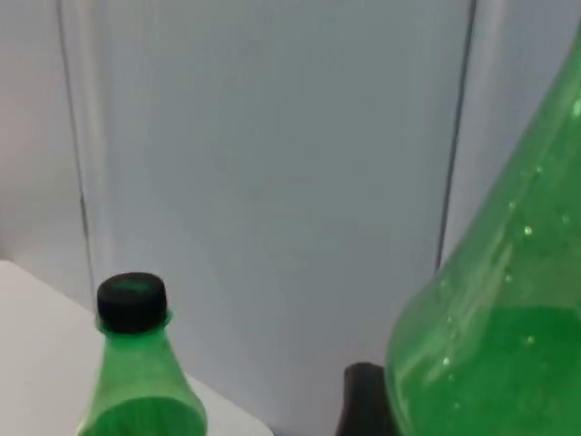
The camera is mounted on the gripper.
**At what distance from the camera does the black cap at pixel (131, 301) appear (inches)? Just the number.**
10.5

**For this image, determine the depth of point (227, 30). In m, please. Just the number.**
0.445

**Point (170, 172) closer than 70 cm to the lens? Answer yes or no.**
yes

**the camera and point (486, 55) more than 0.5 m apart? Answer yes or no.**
no

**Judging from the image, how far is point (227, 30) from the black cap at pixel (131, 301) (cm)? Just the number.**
24.7

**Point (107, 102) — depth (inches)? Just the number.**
22.2

